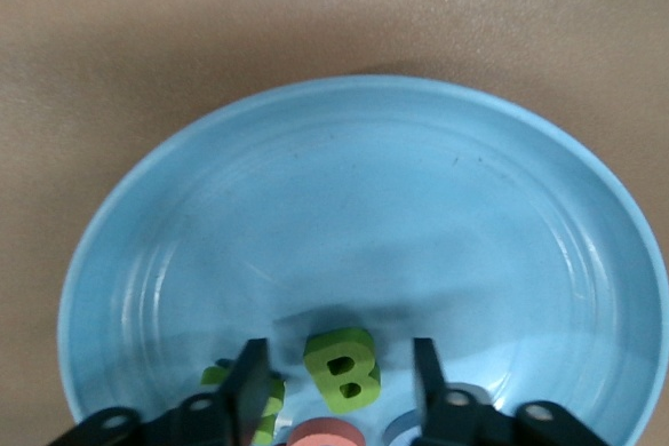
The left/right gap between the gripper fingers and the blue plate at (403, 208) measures 22 mm right.
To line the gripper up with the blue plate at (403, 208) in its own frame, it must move 58 mm up.
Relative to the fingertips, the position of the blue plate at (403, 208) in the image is higher.
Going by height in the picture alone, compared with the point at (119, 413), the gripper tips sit higher.
